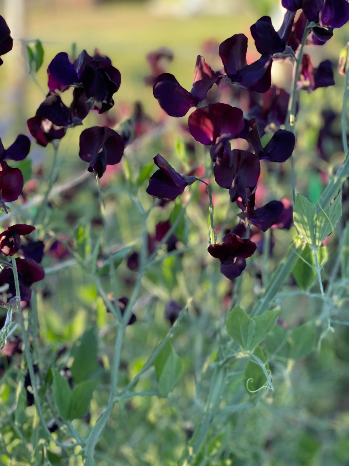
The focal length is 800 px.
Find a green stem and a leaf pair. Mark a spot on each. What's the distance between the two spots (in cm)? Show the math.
Green stem: at (31, 366), depth: about 59.5 cm
Leaf pair: at (249, 327), depth: about 59.0 cm
Offset in the image plane: about 16.4 cm
Depth offset = 59.5 - 59.0 = 0.5 cm
Total distance = sqrt(offset in the image plane^2 + depth offset^2) = sqrt(16.4^2 + 0.5^2) = 16.4 cm
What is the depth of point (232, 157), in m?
0.551
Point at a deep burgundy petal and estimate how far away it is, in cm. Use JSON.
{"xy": [215, 122], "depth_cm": 55.9}
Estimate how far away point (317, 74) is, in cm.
65.8
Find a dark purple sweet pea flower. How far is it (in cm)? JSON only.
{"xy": [180, 94], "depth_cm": 58.9}
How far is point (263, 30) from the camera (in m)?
0.567
